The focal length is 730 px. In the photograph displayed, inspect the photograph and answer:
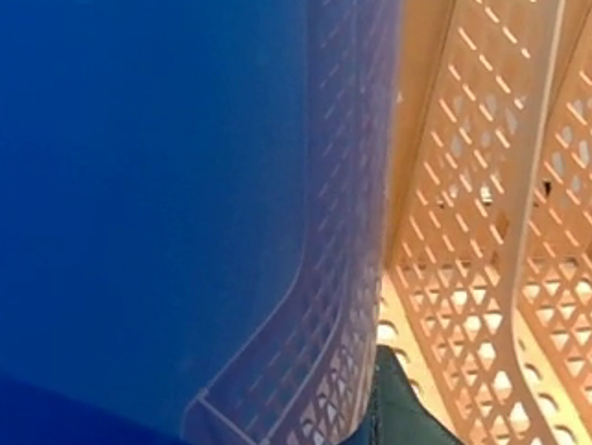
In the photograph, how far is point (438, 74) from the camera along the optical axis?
0.398 metres

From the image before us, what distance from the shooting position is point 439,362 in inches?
16.12

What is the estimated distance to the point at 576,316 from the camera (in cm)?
41.0

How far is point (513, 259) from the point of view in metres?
0.324

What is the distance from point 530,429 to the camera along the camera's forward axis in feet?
1.021

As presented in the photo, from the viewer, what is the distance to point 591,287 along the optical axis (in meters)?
0.401

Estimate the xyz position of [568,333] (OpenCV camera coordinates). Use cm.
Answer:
(16.4, 6.6, 41.7)

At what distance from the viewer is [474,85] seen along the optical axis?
1.183 feet

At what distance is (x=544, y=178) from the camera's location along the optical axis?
44.1 cm

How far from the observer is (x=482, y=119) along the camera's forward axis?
13.78 inches

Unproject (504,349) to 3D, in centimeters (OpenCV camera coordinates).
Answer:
(9.9, 6.0, 33.3)
